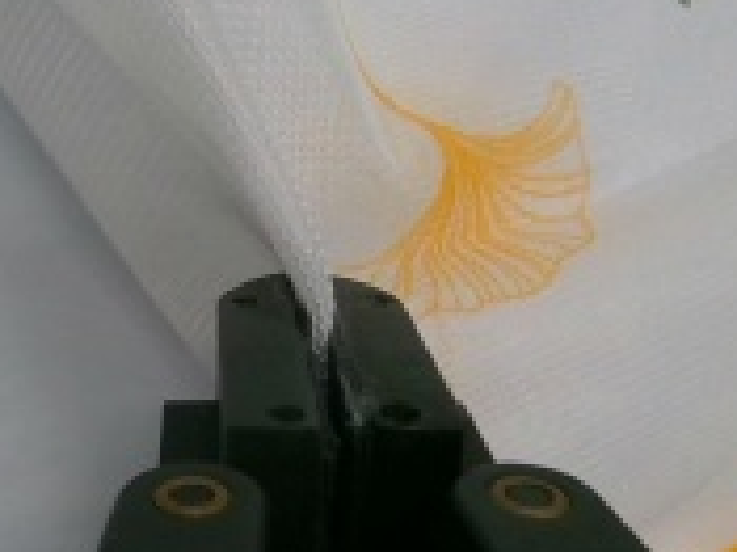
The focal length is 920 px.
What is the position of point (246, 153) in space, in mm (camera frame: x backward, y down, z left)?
(-114, -15, 15)

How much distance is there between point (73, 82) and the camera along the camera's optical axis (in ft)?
0.380

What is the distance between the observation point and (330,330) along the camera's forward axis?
0.334 ft

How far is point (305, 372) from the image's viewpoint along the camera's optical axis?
0.292 feet

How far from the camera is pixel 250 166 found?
11.3 cm

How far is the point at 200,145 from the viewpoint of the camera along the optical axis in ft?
0.381

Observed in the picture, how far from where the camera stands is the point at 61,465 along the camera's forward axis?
12.2 centimetres

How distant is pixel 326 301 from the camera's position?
107 mm

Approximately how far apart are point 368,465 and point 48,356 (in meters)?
0.063

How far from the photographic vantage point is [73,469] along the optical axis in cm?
12.2

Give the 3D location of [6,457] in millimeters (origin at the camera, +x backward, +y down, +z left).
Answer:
(-126, 26, 53)

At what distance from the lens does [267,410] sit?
8.1cm

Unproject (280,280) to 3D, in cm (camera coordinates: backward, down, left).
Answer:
(-11.5, 0.1, 1.1)
